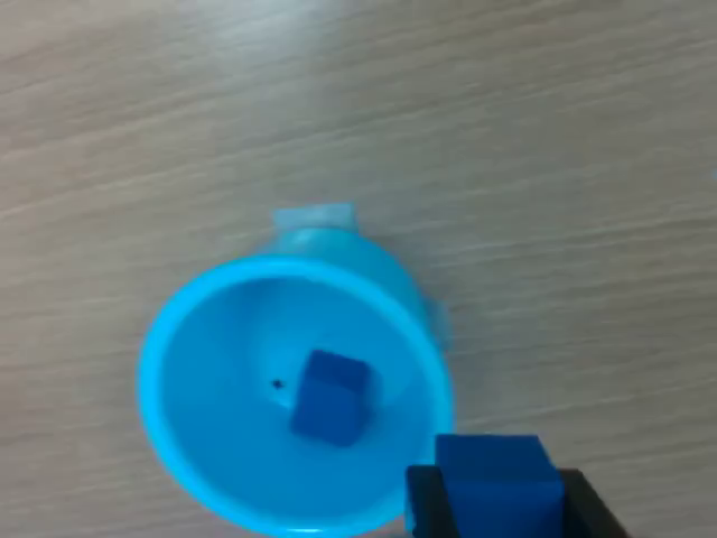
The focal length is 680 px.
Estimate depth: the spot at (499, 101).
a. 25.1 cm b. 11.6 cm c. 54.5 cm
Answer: a. 25.1 cm
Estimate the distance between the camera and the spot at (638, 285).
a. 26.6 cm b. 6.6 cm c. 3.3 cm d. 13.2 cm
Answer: a. 26.6 cm
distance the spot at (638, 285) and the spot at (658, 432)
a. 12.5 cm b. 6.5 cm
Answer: b. 6.5 cm
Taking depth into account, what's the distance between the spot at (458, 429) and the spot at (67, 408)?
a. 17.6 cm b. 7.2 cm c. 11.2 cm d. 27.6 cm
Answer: a. 17.6 cm
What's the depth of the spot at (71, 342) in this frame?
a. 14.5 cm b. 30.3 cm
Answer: b. 30.3 cm
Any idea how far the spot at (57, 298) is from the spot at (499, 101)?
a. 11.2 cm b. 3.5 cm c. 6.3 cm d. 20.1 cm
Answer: d. 20.1 cm
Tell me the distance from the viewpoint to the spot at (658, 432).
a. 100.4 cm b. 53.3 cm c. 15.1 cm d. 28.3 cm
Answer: d. 28.3 cm
